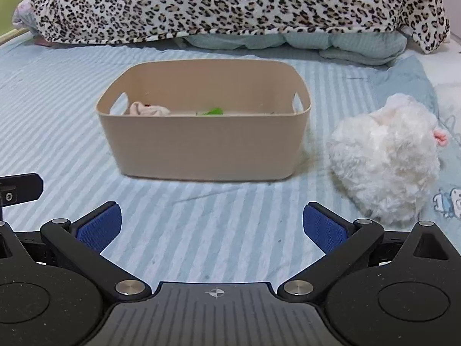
The white plush toy at pixel column 386, row 165: which way does the beige plastic basket at pixel column 206, row 146 have to move to get there, right or left?
Answer: right
Does the beige plastic basket at pixel column 206, row 146 span less than 200 mm in width? Yes or no?
Answer: no
